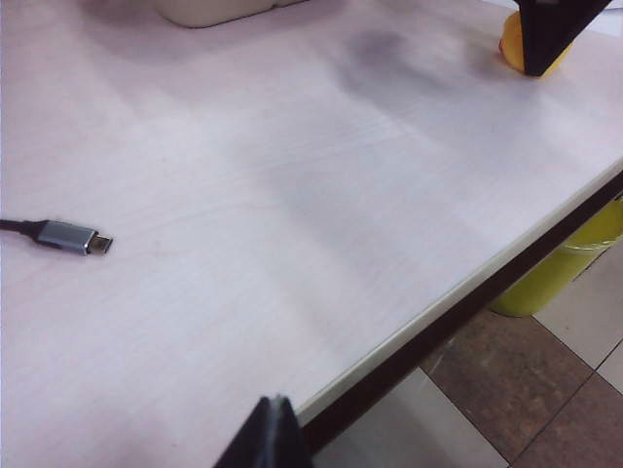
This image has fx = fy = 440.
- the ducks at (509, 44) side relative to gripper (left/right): right
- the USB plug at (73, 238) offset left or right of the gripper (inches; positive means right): -3.7
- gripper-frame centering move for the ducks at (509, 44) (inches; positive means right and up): 5.1, 1.9
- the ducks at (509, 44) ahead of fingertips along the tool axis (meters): 0.246
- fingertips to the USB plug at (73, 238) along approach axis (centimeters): 9.5
